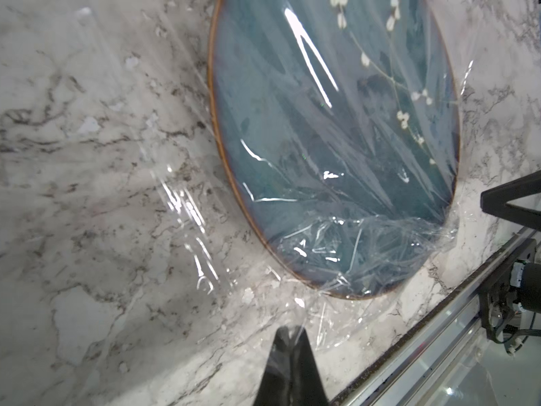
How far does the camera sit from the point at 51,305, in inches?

3.9 in.

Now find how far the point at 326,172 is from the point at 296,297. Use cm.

8.0 cm.

